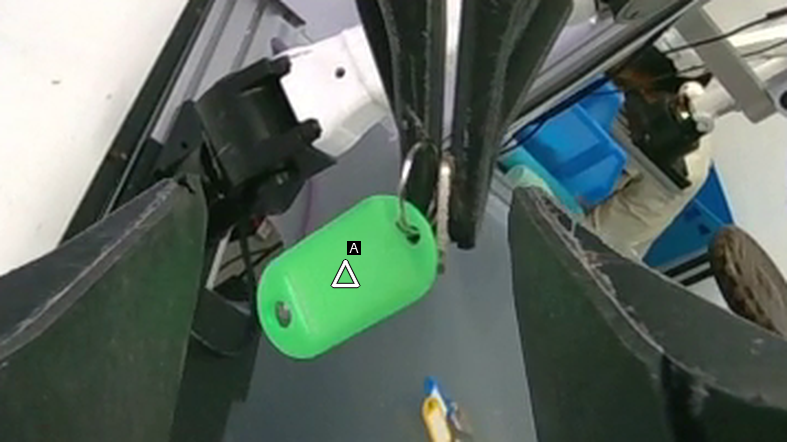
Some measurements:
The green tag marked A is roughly 21 mm across.
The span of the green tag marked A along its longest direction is 39 mm.
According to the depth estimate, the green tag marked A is 165 mm from the camera.
